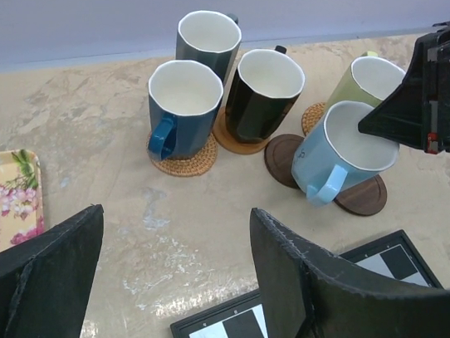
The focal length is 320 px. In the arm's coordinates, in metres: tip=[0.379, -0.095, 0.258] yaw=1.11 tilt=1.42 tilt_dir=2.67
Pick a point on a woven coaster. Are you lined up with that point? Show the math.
Woven coaster: at (193, 166)
Where the gripper would land if it went straight down: (162, 306)
Gap right in the image: about 0.033 m
Gap up in the image: about 0.175 m
Image right, in the arm's axes = (cos(yaw), sin(yaw)) = (cos(1.11), sin(1.11)) = (0.445, 0.896)
Image up, in the arm's axes = (-sin(yaw), cos(yaw)) = (-0.896, 0.445)
Move = gap right * image right + gap up * image up = 0.033 * (0.445, 0.896) + 0.175 * (-0.896, 0.445) = (-0.142, 0.107) m
Target = tip + move = (0.379, -0.095) + (-0.142, 0.107) = (0.237, 0.012) m
Length of the move = sqrt((-0.142)^2 + 0.107^2) = 0.178 m
Lined up (within 0.02 m)? 0.178 >= 0.02, so no
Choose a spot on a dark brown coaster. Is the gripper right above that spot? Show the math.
Dark brown coaster: at (280, 151)
Where the gripper would land if it went straight down: (162, 306)
Gap right in the image: about 0.160 m
Gap up in the image: about 0.209 m
Image right, in the arm's axes = (cos(yaw), sin(yaw)) = (cos(1.11), sin(1.11)) = (0.445, 0.896)
Image up, in the arm's axes = (-sin(yaw), cos(yaw)) = (-0.896, 0.445)
Move = gap right * image right + gap up * image up = 0.160 * (0.445, 0.896) + 0.209 * (-0.896, 0.445) = (-0.116, 0.236) m
Target = tip + move = (0.379, -0.095) + (-0.116, 0.236) = (0.263, 0.141) m
Length of the move = sqrt((-0.116)^2 + 0.236^2) = 0.263 m
Lined up (within 0.02 m)? 0.263 >= 0.02, so no
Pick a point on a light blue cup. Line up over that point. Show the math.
Light blue cup: at (336, 156)
Where the gripper would land if it went straight down: (162, 306)
Gap right in the image: about 0.162 m
Gap up in the image: about 0.118 m
Image right, in the arm's axes = (cos(yaw), sin(yaw)) = (cos(1.11), sin(1.11)) = (0.445, 0.896)
Image up, in the arm's axes = (-sin(yaw), cos(yaw)) = (-0.896, 0.445)
Move = gap right * image right + gap up * image up = 0.162 * (0.445, 0.896) + 0.118 * (-0.896, 0.445) = (-0.034, 0.198) m
Target = tip + move = (0.379, -0.095) + (-0.034, 0.198) = (0.345, 0.103) m
Length of the move = sqrt((-0.034)^2 + 0.198^2) = 0.201 m
Already lined up (within 0.02 m)? 0.201 >= 0.02, so no
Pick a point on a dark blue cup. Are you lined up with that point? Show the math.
Dark blue cup: at (185, 90)
Where the gripper would land if it went straight down: (162, 306)
Gap right in the image: about 0.014 m
Gap up in the image: about 0.211 m
Image right, in the arm's axes = (cos(yaw), sin(yaw)) = (cos(1.11), sin(1.11)) = (0.445, 0.896)
Image up, in the arm's axes = (-sin(yaw), cos(yaw)) = (-0.896, 0.445)
Move = gap right * image right + gap up * image up = 0.014 * (0.445, 0.896) + 0.211 * (-0.896, 0.445) = (-0.183, 0.106) m
Target = tip + move = (0.379, -0.095) + (-0.183, 0.106) = (0.196, 0.011) m
Length of the move = sqrt((-0.183)^2 + 0.106^2) = 0.211 m
Lined up (within 0.02 m)? 0.211 >= 0.02, so no
